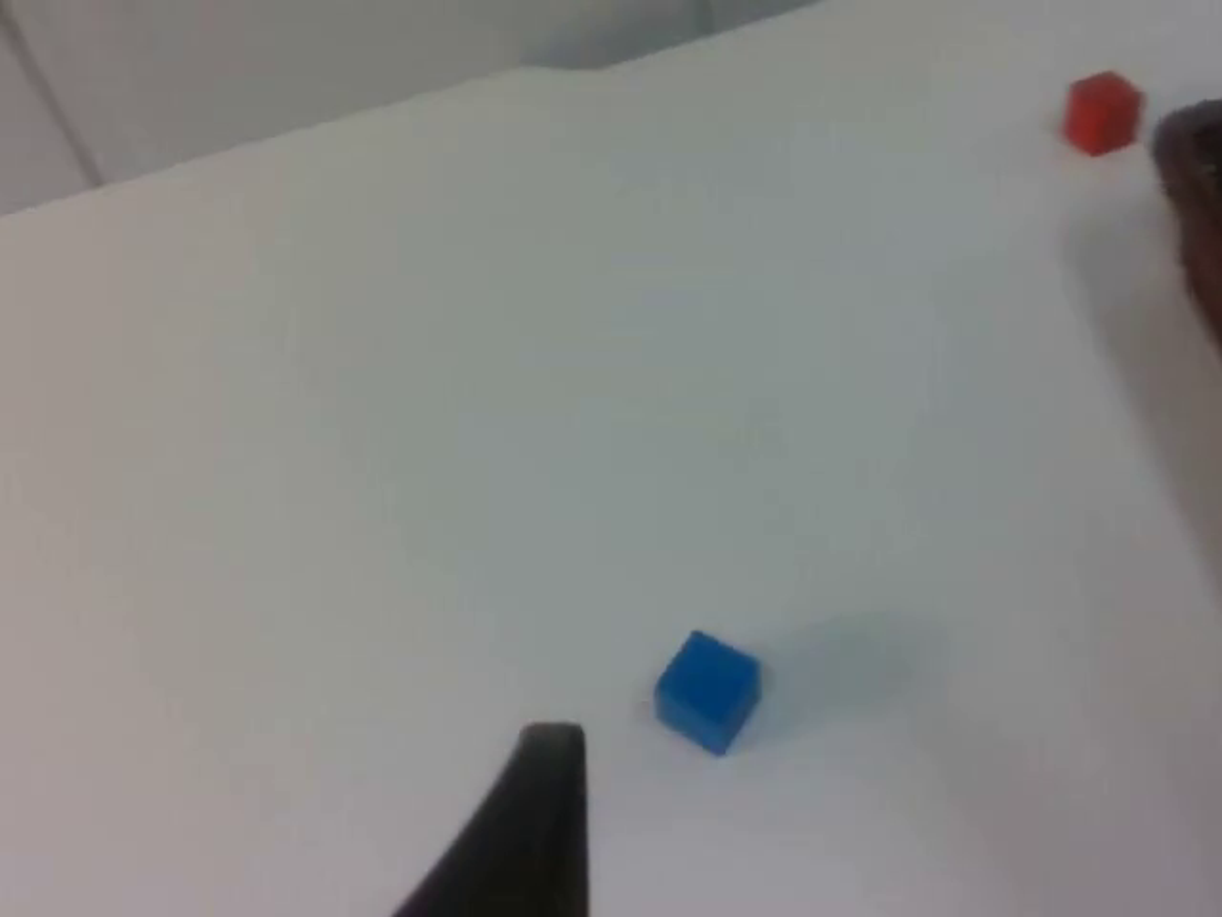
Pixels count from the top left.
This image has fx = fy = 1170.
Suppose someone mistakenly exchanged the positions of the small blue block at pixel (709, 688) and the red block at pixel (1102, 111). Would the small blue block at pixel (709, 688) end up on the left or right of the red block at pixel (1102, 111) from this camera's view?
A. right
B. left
A
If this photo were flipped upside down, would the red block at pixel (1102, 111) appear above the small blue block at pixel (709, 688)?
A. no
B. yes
A
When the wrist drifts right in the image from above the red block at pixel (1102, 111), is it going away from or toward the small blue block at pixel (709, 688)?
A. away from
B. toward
A
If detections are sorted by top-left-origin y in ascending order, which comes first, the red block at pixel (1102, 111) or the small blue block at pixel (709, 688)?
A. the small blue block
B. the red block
B
